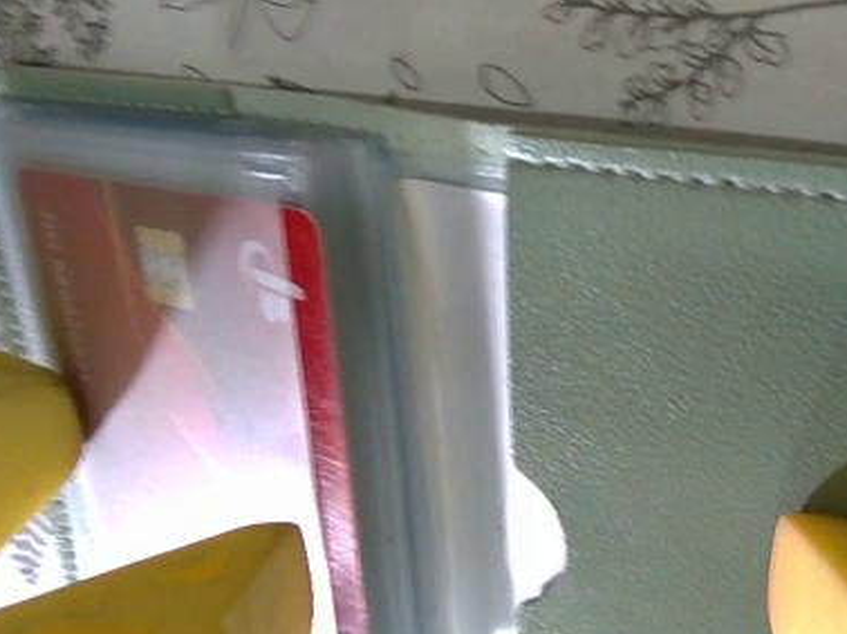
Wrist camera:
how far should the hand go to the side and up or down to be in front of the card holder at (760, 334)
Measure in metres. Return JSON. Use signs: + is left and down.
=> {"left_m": -0.022, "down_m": -0.024}
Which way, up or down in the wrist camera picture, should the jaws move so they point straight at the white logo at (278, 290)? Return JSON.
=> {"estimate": "up"}
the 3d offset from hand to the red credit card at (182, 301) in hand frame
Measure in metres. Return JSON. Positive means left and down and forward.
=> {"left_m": 0.049, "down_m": -0.012, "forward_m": 0.035}
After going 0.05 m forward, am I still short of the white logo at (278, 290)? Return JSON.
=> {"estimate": false}
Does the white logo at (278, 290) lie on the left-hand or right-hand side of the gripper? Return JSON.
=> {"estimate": "left"}
